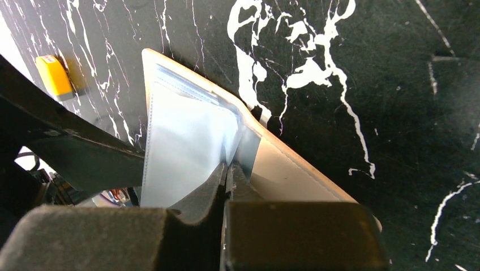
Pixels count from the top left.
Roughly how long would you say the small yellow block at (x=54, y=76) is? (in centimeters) 5.8 cm
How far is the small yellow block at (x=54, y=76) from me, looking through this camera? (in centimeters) 30.8 cm
